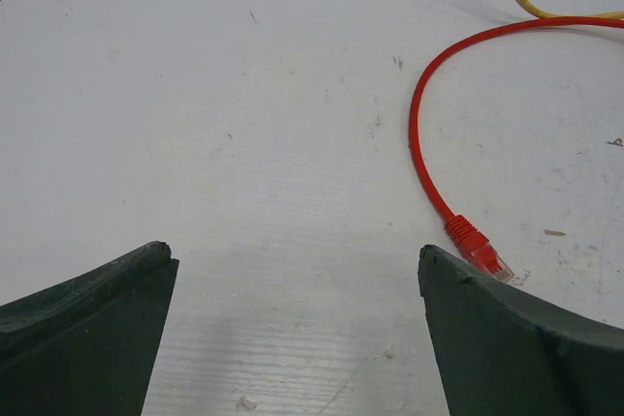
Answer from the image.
Moving straight along its axis, the tool tip reaches the level of the red plug after 4.6 cm.
The left-right offset of the red plug with respect to the end effector is 9.2 cm to the right.
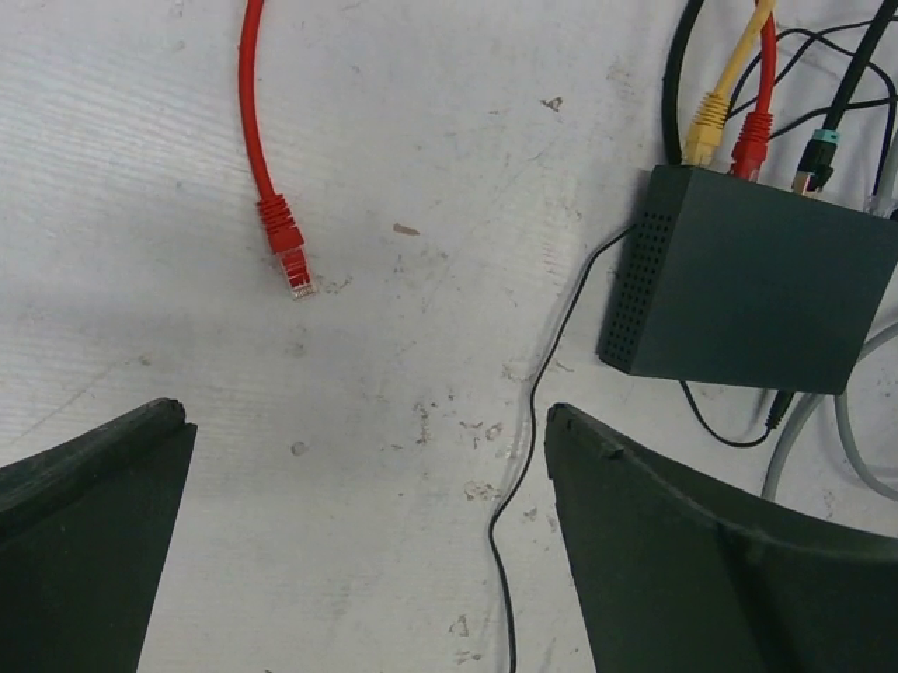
Moving straight along its axis, the tool tip reaches the level of the red plug at (749, 153) after 17.2 cm.
The left-right offset of the red plug at (749, 153) with respect to the end effector is 17.7 cm to the right.
